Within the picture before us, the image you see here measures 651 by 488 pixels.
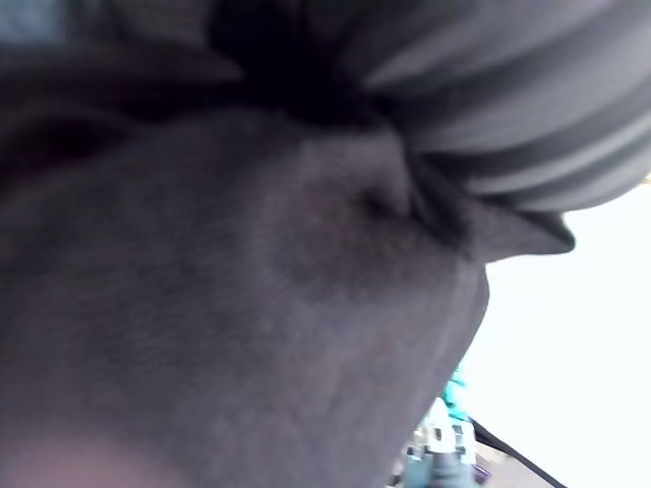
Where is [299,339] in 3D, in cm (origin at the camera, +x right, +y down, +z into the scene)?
(-0.6, 1.5, 5.4)

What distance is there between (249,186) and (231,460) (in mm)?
44

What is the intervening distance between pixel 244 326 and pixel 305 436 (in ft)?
0.072

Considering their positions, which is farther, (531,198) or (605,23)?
(531,198)

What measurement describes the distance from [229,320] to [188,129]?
0.034m

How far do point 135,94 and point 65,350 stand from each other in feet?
0.141

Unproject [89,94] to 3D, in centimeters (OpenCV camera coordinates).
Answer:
(-4.2, -2.7, 5.2)

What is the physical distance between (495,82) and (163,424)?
0.074 meters

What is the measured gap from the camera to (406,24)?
49mm

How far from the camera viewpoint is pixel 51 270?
0.044 metres

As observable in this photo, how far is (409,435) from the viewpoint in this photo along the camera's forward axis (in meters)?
0.067

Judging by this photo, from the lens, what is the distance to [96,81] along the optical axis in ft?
0.175

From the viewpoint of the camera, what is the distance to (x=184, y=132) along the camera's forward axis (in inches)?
2.10

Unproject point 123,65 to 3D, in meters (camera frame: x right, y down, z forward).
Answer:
(-0.038, -0.034, 0.055)

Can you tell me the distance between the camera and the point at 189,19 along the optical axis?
0.055 meters

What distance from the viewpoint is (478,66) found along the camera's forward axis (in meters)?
0.050

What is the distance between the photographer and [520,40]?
0.045 meters

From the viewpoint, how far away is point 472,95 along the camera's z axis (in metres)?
0.053

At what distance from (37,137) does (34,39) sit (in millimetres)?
22
